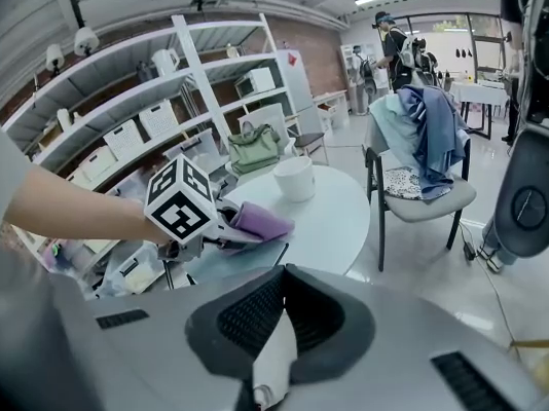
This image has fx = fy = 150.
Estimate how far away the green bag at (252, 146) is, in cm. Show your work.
Actual size ≈ 44.7 cm
Edge pixels: (231, 154), (278, 138)
Size in pixels = √((278 − 231)² + (154 − 138)²) = 50 px
Distance = focal length × actual size / size in pixels = 150 × 44.7 / 50 = 134.1 cm
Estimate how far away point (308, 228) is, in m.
0.311
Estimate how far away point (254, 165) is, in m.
1.280
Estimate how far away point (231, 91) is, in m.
1.746
